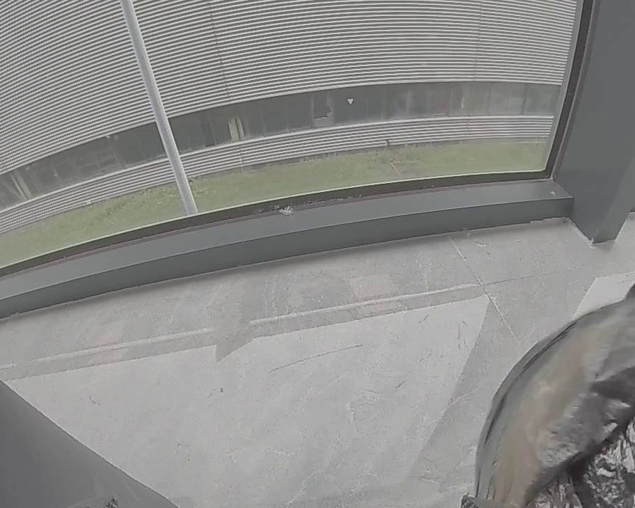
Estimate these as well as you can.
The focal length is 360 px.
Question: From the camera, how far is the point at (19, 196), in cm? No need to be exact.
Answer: Approximately 47 cm

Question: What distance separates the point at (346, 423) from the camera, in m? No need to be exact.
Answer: Approximately 0.35 m

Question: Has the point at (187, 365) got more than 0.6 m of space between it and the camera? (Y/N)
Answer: N

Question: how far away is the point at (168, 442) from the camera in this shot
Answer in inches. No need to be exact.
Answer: Approximately 13 in

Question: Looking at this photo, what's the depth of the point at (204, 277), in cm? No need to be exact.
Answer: Approximately 53 cm

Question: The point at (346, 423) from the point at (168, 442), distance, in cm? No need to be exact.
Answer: Approximately 19 cm

